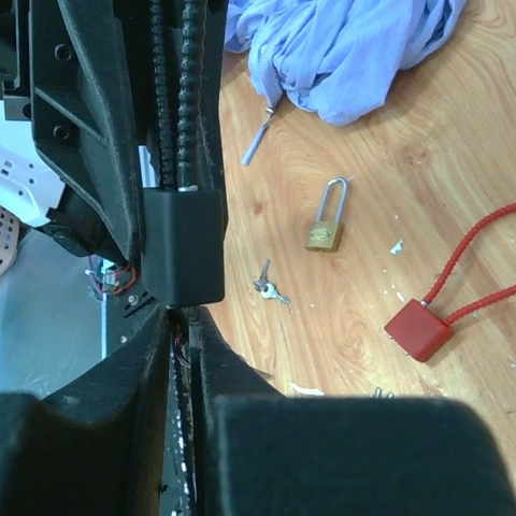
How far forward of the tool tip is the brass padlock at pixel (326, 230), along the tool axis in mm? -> Approx. 206 mm
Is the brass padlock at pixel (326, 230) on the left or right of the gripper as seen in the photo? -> Right
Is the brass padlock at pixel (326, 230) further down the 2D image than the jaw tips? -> No
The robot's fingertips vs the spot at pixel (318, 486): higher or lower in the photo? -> Higher
